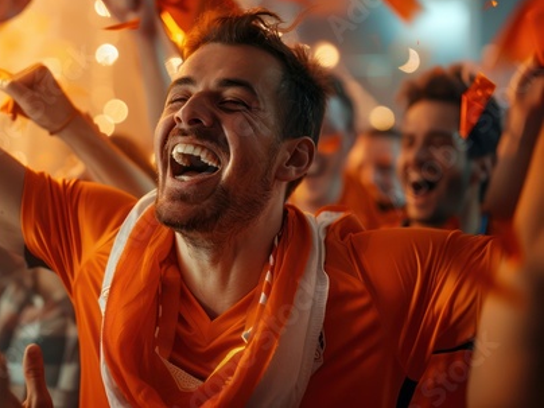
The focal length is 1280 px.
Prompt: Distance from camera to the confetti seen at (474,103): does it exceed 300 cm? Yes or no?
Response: No.

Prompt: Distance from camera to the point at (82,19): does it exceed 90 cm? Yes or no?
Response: Yes.

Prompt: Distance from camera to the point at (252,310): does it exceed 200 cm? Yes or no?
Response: No.

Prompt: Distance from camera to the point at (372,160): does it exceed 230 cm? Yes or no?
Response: No.

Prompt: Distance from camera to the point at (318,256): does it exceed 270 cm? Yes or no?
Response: No.

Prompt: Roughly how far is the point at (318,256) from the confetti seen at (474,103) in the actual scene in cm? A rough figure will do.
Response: 32 cm.

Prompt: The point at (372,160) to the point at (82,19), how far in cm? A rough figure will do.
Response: 40 cm.

